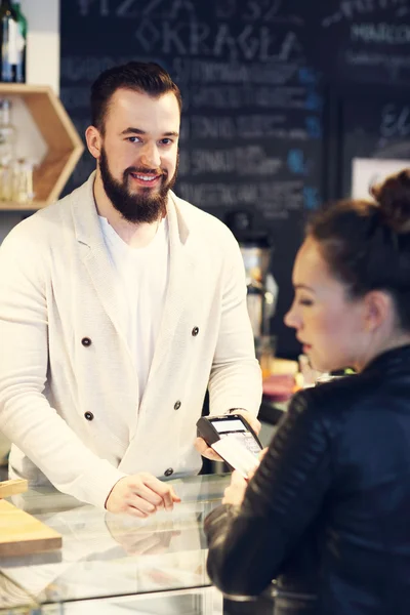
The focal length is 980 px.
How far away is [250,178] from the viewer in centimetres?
498

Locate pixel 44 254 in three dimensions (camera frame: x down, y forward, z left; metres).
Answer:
(-0.12, 2.25, 0.37)

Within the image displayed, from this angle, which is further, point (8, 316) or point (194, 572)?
point (8, 316)

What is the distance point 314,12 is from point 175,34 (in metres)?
0.76

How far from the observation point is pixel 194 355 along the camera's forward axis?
7.65ft

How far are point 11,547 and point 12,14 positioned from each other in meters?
2.43

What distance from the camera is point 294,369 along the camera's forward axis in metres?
4.12

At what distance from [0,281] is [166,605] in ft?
3.15

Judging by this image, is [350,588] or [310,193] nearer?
[350,588]

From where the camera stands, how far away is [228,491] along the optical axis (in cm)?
148

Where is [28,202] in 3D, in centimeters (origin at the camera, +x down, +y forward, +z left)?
(-39, 365, 66)

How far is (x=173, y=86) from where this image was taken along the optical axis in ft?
7.52

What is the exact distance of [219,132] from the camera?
4.91 metres

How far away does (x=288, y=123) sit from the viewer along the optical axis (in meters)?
5.03

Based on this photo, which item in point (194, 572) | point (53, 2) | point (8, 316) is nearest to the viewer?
point (194, 572)

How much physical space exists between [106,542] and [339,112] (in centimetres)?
377

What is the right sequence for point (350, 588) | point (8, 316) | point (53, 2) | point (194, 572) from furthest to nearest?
point (53, 2)
point (8, 316)
point (194, 572)
point (350, 588)

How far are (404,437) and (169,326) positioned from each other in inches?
45.3

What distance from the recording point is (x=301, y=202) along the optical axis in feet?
16.7

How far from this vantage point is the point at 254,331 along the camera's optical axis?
415 centimetres

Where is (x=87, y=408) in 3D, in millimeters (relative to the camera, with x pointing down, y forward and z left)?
(231, 2236, 268)

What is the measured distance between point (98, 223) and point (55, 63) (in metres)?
1.60
